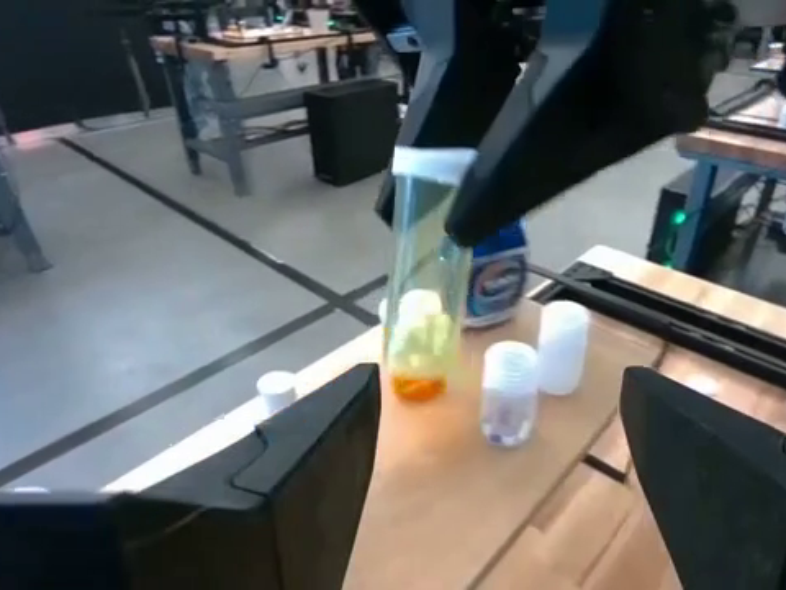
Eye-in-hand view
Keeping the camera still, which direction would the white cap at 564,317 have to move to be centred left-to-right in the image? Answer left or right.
Left.
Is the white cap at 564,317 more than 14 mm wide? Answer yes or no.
Yes.
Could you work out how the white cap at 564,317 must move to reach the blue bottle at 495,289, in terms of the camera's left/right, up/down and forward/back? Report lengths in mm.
Left by 41 mm, up by 20 mm, forward by 68 mm.
